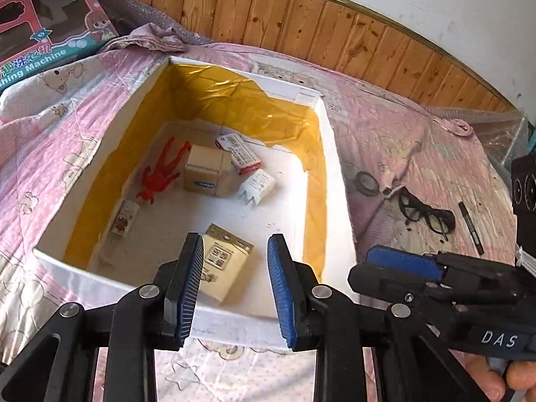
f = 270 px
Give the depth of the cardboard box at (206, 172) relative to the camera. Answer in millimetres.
About 317 mm.

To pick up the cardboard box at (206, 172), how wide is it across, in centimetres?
That'd be about 5.2 cm.

